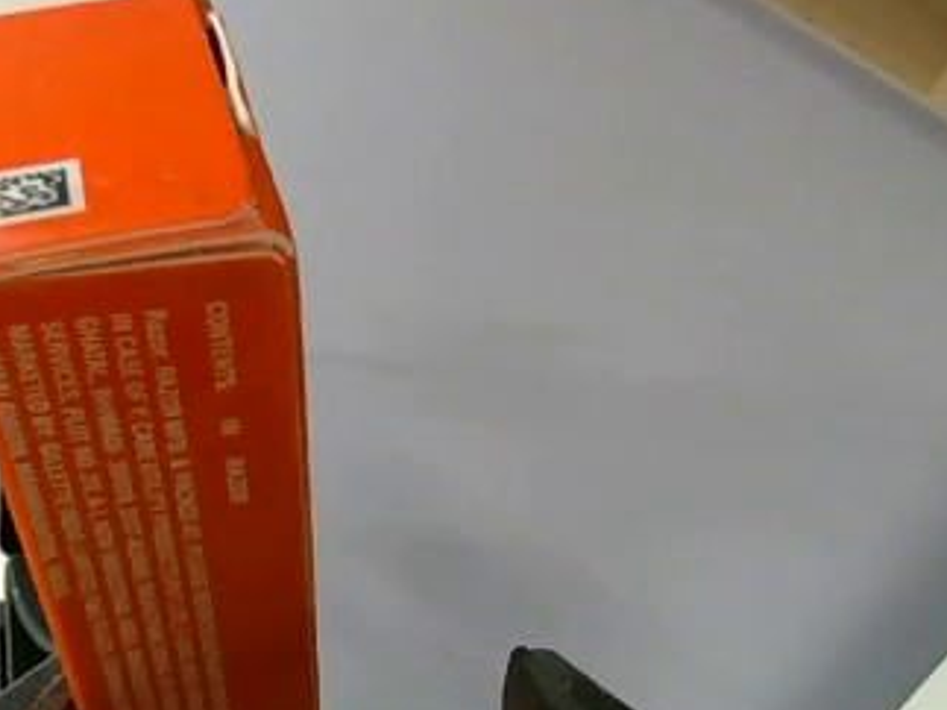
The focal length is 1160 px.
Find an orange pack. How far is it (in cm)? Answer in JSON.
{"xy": [115, 244], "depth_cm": 8.0}
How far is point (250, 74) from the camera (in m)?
0.52
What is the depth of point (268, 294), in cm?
8.3
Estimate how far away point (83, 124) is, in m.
0.09
